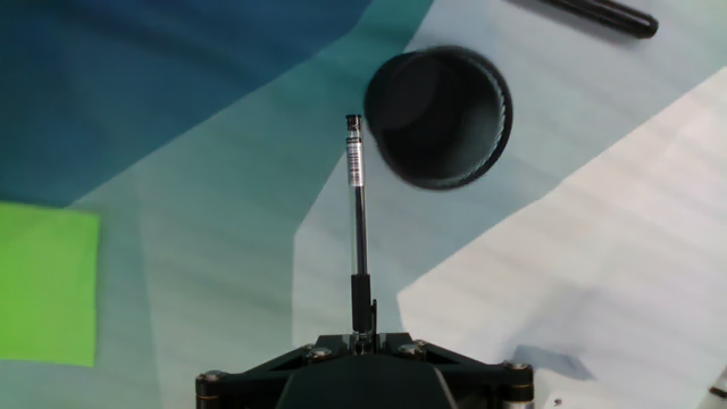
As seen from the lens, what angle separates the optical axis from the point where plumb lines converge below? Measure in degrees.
17
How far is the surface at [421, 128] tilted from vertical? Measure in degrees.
89
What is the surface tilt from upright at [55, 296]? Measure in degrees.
90
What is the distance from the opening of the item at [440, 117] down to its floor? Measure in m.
0.09
